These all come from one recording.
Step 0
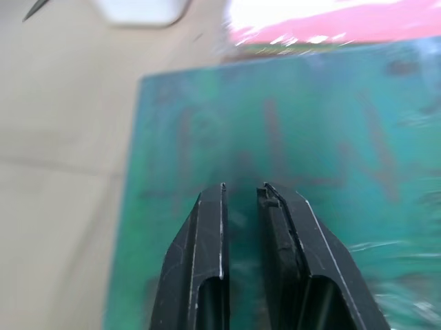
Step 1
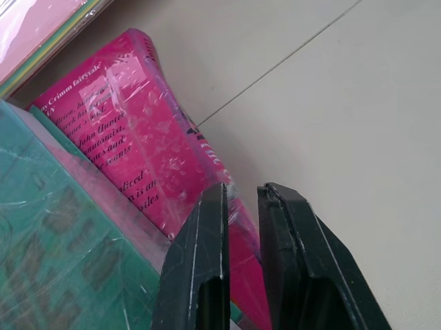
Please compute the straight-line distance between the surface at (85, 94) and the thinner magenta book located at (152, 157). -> roughly 2.3 inches
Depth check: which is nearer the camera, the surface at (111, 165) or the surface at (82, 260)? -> The surface at (82, 260) is closer to the camera.
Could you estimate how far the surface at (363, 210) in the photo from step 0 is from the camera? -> 3.7 inches, roughly.
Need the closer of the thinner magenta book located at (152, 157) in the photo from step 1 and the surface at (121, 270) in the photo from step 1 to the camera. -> Going with the surface at (121, 270) in the photo from step 1.
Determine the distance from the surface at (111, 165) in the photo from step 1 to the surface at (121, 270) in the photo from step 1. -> It comes to 2.3 inches.
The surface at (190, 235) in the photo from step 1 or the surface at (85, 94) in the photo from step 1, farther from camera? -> The farther one is the surface at (85, 94) in the photo from step 1.
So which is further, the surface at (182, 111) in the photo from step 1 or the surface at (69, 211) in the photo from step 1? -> Looks like the surface at (182, 111) in the photo from step 1.
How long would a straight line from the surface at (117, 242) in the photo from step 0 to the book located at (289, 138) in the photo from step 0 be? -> It comes to 3.1 inches.
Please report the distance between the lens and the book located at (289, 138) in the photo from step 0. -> It's about 4.4 inches away.
